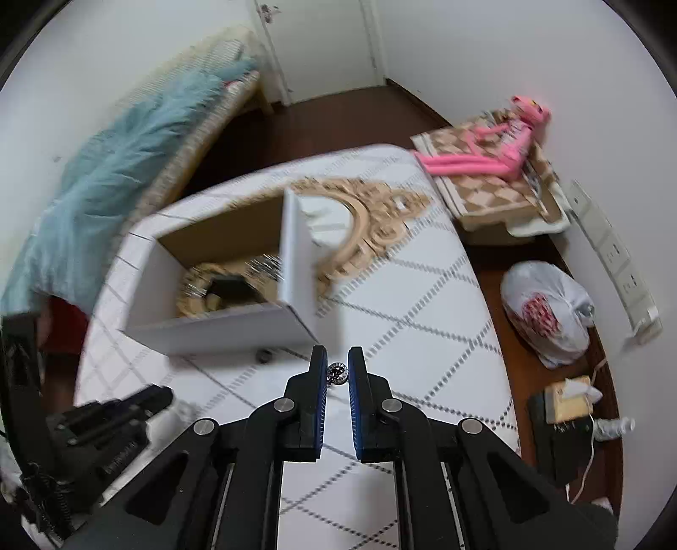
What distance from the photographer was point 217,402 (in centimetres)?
20.1

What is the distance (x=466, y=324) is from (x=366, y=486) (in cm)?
14.8

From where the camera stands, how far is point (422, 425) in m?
0.06

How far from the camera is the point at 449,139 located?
2.306 feet

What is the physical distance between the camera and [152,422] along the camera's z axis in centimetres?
19.7

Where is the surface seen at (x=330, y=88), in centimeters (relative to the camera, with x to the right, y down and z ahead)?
(-5.2, -173.7, 179.4)

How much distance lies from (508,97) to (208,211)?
93.5 cm

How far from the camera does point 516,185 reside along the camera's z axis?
57.6cm

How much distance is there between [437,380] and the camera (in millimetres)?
177

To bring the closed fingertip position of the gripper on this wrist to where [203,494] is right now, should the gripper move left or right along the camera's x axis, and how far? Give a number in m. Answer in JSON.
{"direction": "left", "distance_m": 0.032}

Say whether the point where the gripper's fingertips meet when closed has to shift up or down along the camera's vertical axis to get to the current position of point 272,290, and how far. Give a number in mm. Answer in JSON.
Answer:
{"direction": "up", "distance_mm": 34}

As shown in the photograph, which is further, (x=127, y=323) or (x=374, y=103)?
(x=374, y=103)

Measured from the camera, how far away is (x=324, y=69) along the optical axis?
5.324 ft

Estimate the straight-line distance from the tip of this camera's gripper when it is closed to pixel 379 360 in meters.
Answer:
0.08

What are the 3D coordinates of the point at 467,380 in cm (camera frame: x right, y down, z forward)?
(9.9, 7.0, 17.1)

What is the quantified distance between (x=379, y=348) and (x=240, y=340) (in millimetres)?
113

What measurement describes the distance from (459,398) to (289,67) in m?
2.42

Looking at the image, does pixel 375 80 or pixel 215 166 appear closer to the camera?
pixel 215 166

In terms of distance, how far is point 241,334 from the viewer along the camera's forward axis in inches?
7.51

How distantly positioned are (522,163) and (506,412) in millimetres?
731

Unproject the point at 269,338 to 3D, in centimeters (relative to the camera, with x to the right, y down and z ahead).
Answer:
(-5.4, 4.0, 20.1)

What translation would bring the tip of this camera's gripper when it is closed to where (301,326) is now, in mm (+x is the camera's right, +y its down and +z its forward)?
(-26, -9, 57)

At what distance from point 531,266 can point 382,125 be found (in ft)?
3.98

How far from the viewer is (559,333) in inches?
15.86

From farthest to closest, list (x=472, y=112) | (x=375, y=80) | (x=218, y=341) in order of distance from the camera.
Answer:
(x=375, y=80), (x=472, y=112), (x=218, y=341)

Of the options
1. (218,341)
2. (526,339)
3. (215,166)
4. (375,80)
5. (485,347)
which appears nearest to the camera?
(485,347)

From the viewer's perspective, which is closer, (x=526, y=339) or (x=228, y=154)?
(x=526, y=339)
